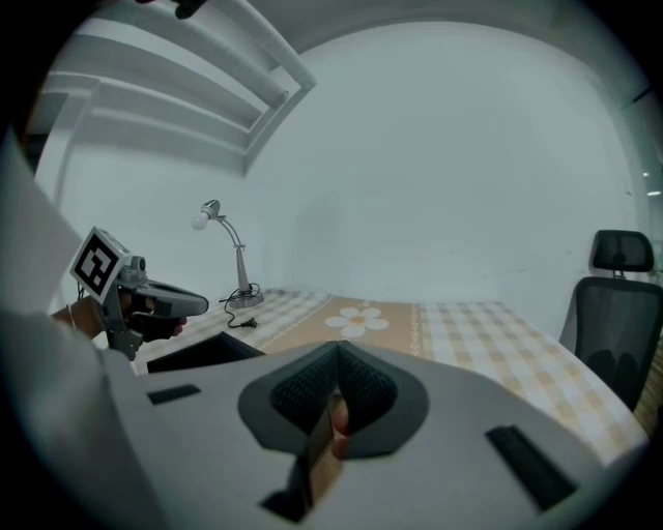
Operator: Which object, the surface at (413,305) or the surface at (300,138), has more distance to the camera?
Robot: the surface at (300,138)
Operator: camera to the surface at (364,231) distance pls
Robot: 569 mm
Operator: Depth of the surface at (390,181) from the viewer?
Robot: 507 mm
